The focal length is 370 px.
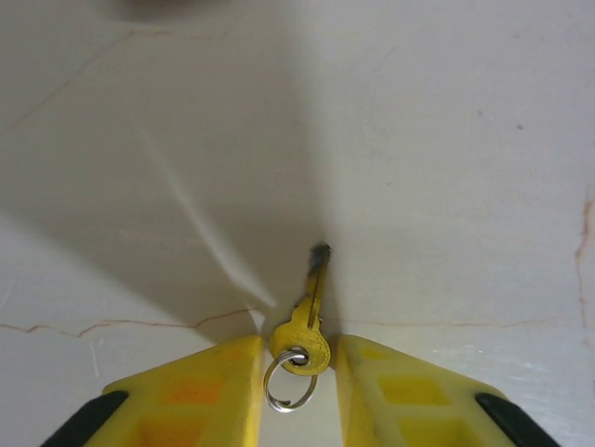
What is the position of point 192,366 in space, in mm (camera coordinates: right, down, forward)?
(-21, 29, 75)

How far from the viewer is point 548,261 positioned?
0.083 m

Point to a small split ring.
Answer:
[286, 389]

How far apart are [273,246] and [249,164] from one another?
2.0 cm

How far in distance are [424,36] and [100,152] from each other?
7.2 cm

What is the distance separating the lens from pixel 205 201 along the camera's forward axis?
83mm

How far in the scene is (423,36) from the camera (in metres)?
0.071

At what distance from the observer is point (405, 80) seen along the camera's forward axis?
0.240 ft

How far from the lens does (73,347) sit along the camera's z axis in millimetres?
96

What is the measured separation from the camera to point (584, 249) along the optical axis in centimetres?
8.2

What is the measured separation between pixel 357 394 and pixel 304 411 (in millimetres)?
39

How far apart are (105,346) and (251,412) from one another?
0.046 metres

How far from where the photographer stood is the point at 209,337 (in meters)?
0.093

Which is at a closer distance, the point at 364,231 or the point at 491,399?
the point at 491,399

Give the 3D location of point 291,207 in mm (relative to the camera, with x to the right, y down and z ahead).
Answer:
(-1, -4, 82)

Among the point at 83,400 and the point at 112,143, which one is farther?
the point at 83,400

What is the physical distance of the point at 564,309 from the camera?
8.6 cm
